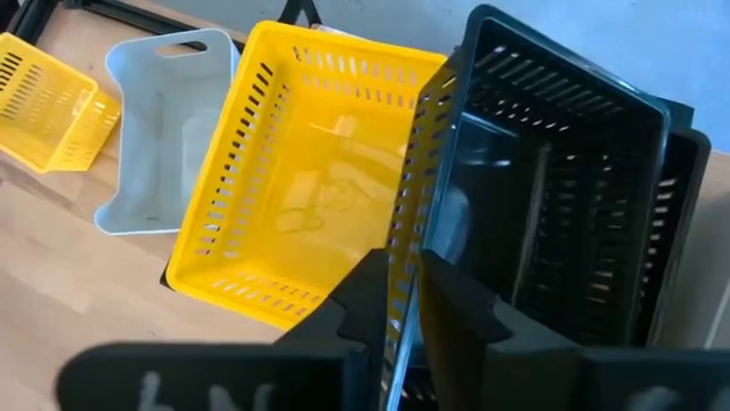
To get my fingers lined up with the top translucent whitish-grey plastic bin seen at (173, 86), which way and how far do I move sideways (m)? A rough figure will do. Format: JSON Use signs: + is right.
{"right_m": -0.24}

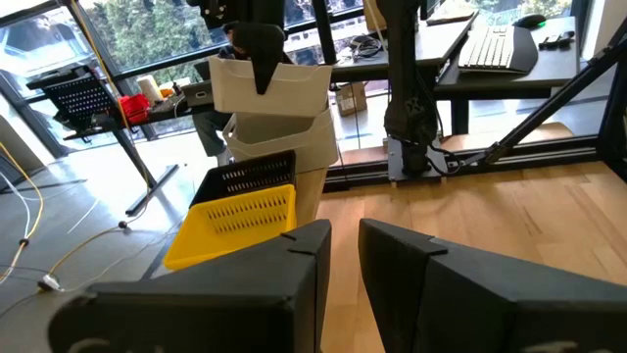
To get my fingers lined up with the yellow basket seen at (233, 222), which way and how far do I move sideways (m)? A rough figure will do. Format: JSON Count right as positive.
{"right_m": -0.13}

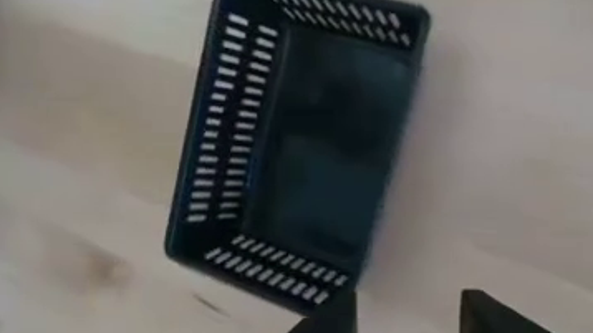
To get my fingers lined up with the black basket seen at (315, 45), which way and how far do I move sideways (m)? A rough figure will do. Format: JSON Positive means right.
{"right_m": -0.04}

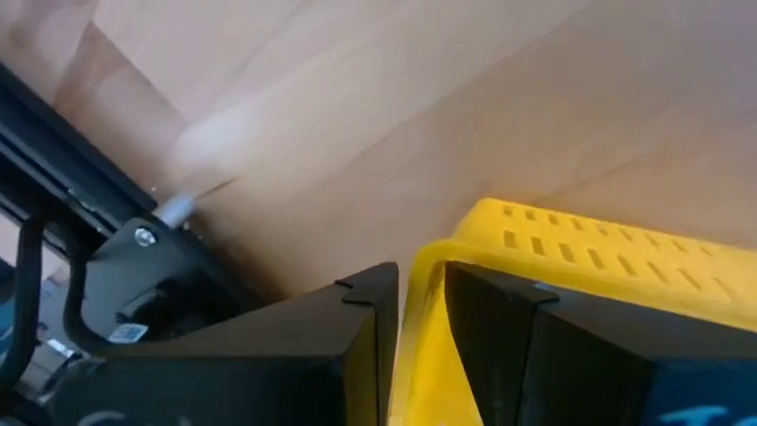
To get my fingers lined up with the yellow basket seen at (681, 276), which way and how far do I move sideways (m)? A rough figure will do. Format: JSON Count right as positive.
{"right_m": 0.07}

